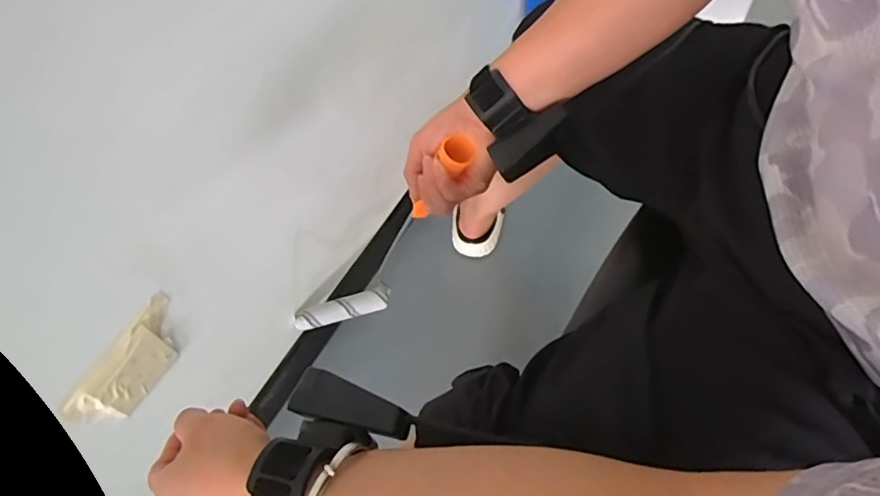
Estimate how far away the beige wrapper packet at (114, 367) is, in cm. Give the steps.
Edge pixels: (169, 297), (60, 418)
Real span ≈ 18.1 cm
Span in the image = √((169 - 60)² + (418 - 297)²) = 163 px
Focal length ≈ 540 px
Depth = focal length · real span / span in the image = 540 · 18.1 / 163 = 60.0 cm
